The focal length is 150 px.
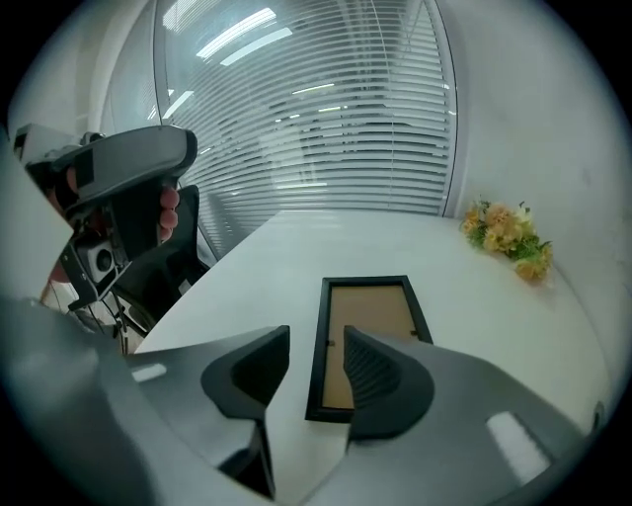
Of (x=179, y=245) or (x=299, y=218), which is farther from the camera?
(x=179, y=245)

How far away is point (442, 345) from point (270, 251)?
307 mm

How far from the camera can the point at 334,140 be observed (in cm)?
34.9

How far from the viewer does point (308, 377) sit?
0.113 metres

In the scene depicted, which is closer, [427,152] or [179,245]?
[427,152]

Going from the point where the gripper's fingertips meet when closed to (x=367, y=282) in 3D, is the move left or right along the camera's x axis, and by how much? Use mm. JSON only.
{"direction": "right", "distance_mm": 76}

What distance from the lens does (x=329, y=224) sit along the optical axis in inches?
14.39

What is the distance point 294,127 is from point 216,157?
35.5cm

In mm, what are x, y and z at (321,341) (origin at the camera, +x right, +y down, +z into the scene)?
(6, 91, 138)

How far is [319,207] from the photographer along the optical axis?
473 mm

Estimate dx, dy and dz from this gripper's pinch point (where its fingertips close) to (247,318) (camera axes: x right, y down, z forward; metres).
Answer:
(-0.081, 0.033, 0.066)

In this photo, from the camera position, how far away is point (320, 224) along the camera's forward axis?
1.219 ft

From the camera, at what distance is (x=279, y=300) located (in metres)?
0.193

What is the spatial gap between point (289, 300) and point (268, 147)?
468 millimetres

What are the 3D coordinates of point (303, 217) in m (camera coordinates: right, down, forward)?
(-0.035, -0.098, 0.423)

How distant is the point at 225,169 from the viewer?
492mm

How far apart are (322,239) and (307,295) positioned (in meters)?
0.143

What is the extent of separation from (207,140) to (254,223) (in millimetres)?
403

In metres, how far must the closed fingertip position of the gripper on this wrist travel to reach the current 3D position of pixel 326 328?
0.055

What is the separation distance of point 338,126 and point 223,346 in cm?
47.5

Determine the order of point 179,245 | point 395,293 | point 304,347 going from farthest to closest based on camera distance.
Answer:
point 179,245 > point 395,293 > point 304,347

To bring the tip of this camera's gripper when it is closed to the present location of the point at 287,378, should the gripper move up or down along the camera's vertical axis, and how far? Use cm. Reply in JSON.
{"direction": "down", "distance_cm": 6.5}

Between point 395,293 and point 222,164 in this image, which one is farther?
point 222,164

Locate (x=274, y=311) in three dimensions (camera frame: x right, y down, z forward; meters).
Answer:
(-0.053, 0.076, 0.179)

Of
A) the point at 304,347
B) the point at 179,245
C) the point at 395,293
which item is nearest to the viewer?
the point at 304,347

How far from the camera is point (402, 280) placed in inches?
7.28

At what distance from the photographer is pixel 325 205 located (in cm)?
46.3
